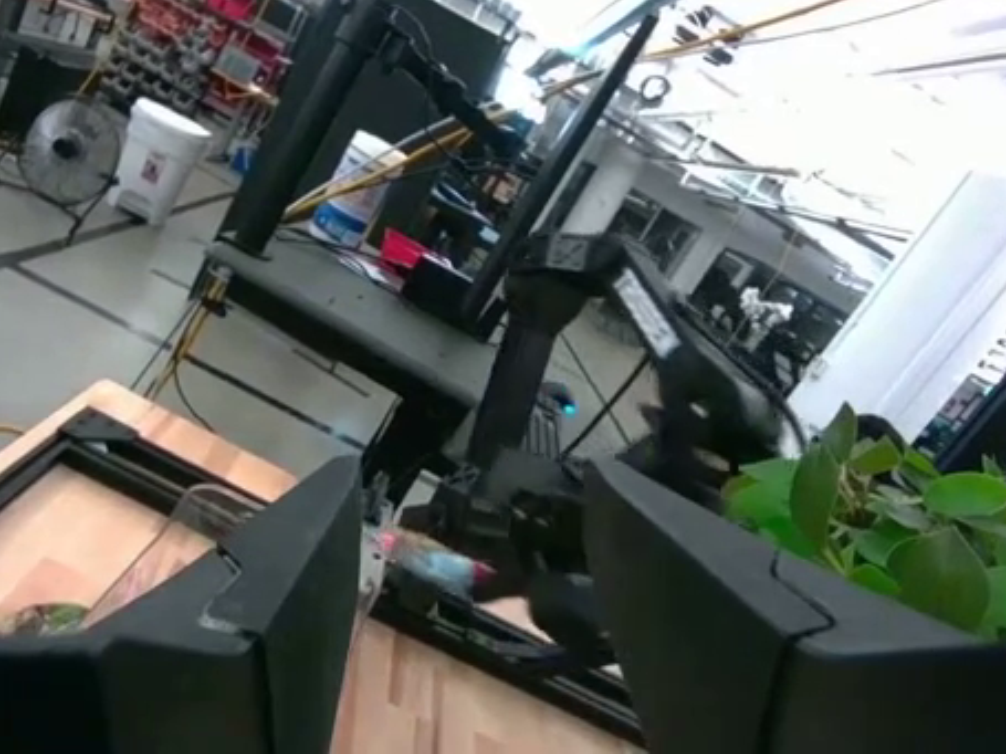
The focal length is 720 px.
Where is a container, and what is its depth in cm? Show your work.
Location: (164, 147)
Opposite edges: (128, 210), (176, 113)
Apparent size = √((176 − 128)² + (210 − 113)²) = 108 px
Real size ≈ 56.3 cm
Depth = focal length × real size ÷ apparent size = 720 × 56.3 ÷ 108 = 375.3 cm
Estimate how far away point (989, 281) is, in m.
3.203
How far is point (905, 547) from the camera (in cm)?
25.8
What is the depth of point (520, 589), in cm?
57.5
